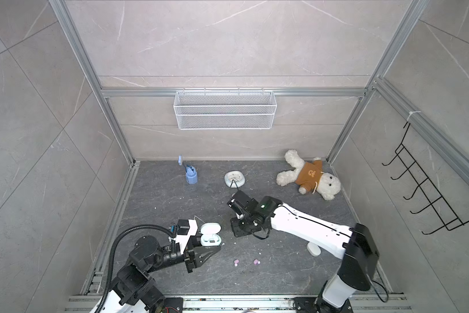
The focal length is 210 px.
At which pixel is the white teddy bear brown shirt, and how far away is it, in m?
(311, 175), 1.057 m
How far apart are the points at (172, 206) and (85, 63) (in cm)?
69.5
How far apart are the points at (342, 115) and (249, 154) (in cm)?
51.4
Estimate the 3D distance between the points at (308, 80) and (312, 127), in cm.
27.2
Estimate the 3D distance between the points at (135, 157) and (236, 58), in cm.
80.1
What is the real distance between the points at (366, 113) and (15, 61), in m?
1.320
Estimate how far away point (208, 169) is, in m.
1.193
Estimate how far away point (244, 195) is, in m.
0.641
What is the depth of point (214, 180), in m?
1.140
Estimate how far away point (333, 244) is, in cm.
46.4
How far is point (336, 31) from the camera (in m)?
0.772
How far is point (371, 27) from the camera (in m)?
0.768
